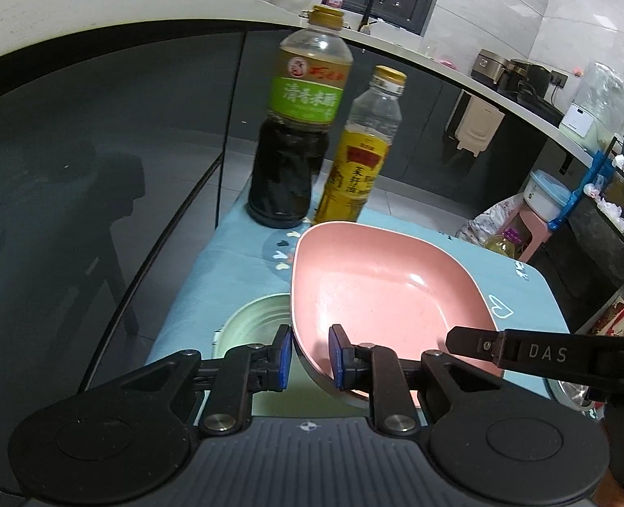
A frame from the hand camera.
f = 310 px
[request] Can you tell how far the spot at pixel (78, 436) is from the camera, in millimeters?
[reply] 43 millimeters.
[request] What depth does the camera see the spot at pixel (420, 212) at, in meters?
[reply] 1.529 meters.
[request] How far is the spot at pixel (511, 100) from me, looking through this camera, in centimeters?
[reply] 108.8 centimeters.
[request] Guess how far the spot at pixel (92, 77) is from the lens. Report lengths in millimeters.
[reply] 161 millimeters.
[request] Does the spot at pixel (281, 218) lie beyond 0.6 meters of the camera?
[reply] No.
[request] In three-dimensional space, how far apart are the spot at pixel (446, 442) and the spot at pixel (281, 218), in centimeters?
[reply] 31.7 centimeters.
